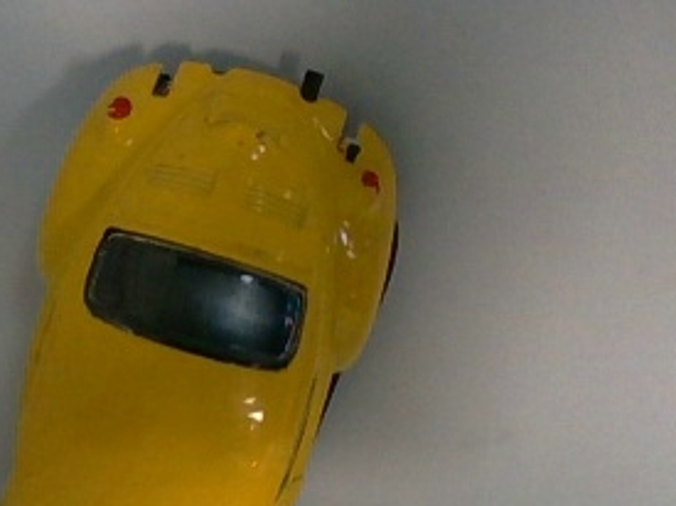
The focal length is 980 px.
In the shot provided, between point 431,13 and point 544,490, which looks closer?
point 431,13

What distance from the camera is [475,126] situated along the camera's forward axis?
134mm

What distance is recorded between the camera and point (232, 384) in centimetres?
11.1

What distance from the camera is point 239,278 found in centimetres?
10.9

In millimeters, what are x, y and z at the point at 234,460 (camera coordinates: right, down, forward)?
(-12, 24, 114)

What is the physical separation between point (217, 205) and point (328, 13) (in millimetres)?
33

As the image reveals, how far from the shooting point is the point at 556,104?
0.132 meters

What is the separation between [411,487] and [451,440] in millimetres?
11

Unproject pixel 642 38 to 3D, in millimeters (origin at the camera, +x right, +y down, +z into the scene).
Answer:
(36, -25, 129)

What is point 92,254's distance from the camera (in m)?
0.110

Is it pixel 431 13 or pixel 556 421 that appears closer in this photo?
pixel 431 13

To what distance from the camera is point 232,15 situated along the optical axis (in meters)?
0.128

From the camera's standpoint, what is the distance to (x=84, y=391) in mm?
114

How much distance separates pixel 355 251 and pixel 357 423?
45mm

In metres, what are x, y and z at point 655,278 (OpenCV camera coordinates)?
(0.043, 0.004, 0.143)

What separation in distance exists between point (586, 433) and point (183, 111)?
0.267 ft

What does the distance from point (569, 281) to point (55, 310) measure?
2.82 inches

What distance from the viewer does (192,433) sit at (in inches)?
4.46

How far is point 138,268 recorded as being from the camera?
4.30 inches

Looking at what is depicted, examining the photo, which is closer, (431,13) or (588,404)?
(431,13)

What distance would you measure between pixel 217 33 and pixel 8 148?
0.034m
